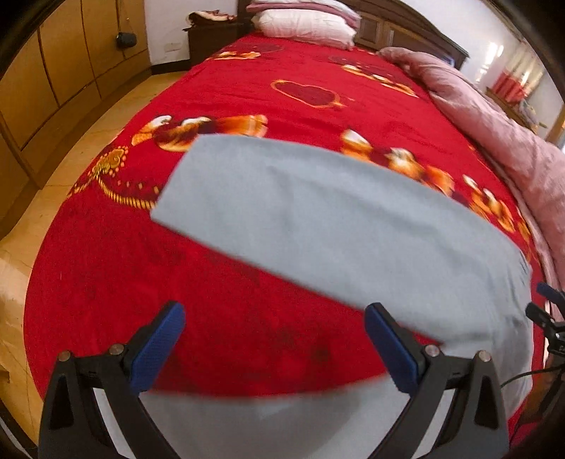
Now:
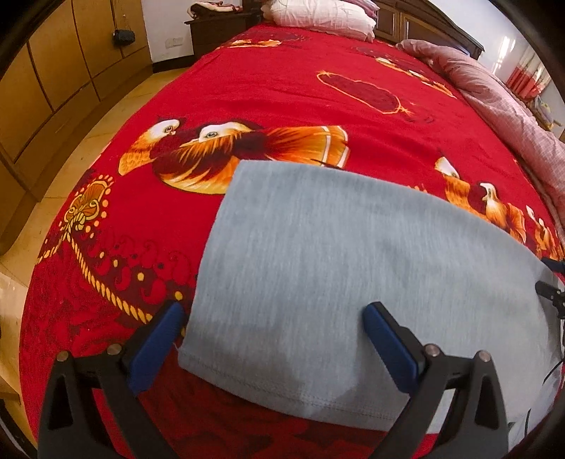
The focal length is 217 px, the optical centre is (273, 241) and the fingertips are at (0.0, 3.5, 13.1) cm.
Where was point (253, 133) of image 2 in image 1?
[210, 121]
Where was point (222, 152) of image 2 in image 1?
[192, 131]
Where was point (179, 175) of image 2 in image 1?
[169, 143]
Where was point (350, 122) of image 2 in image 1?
[277, 113]
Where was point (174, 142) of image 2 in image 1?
[167, 128]
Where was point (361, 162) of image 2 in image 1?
[273, 134]
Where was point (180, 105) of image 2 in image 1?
[172, 106]
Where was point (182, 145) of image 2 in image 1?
[172, 129]
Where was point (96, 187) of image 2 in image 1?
[117, 152]
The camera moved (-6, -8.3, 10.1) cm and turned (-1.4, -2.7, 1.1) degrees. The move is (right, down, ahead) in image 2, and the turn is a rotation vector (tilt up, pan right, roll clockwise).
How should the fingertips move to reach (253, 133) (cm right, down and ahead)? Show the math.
Same point in image 1: (210, 121)
Lens distortion: too large to triangulate
Depth ≈ 14.5 cm
Right of the camera ≈ -1.5 cm
Down from the camera ≈ -7.9 cm
Offset = (right, down, depth) - fingertips = (-1.5, -7.9, 14.5) - (0.0, 3.5, 13.1) = (-1.5, -11.4, 1.4) cm
Would the fingertips close on that exact spot? no
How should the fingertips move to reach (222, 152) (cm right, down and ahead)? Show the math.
Same point in image 1: (192, 131)
Lens distortion: too large to triangulate
Depth ≈ 14.4 cm
Right of the camera ≈ -3.7 cm
Down from the camera ≈ -6.4 cm
Offset = (right, down, depth) - fingertips = (-3.7, -6.4, 14.4) - (0.0, 3.5, 13.1) = (-3.7, -9.9, 1.3) cm
Would the fingertips close on that exact spot? no
